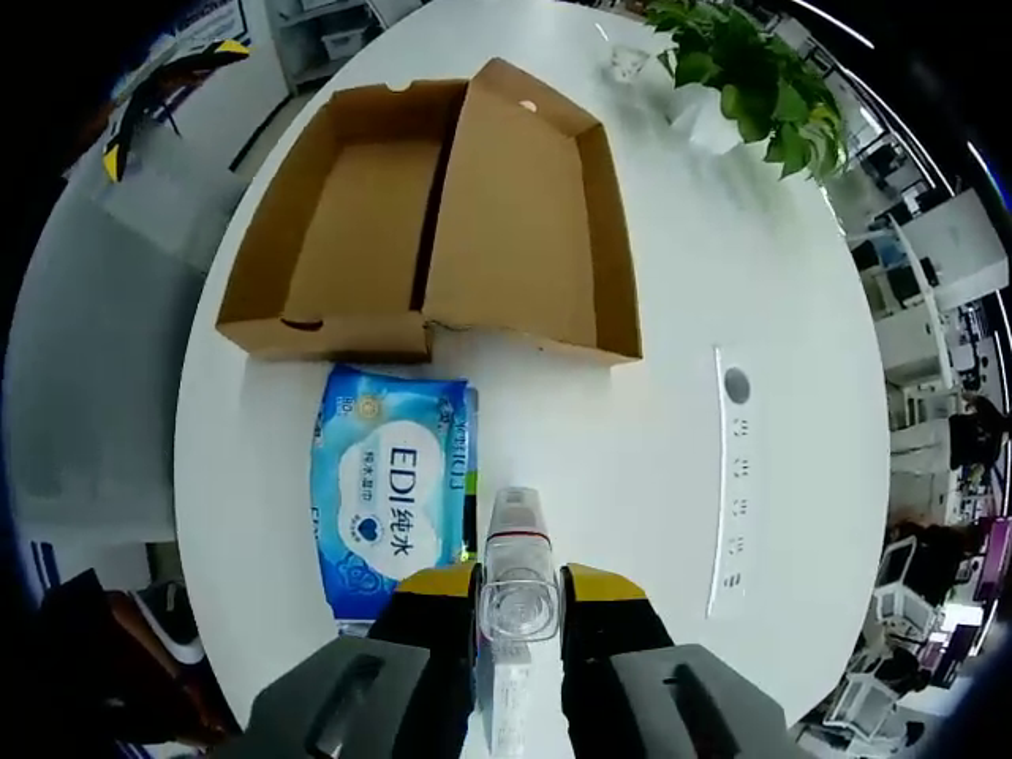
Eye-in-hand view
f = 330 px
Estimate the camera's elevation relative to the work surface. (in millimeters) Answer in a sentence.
The camera is at 258 mm.
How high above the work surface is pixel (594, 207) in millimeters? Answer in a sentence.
Its height is 23 mm.
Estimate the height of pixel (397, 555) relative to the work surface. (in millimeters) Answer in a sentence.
Its height is 36 mm.
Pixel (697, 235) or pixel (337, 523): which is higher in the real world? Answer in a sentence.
It's pixel (337, 523).
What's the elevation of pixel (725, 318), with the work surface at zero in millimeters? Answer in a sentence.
Its height is 0 mm.
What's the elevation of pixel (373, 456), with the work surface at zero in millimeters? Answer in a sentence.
Its height is 38 mm.
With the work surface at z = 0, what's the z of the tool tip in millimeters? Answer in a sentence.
The tips are 128 mm up.
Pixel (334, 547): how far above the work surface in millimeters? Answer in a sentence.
It's 35 mm up.
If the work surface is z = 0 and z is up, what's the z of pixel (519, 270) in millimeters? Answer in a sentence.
Its height is 52 mm.
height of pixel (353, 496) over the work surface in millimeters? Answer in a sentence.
It's 37 mm up.
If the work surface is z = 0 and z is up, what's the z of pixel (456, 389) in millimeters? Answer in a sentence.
It's 35 mm up.
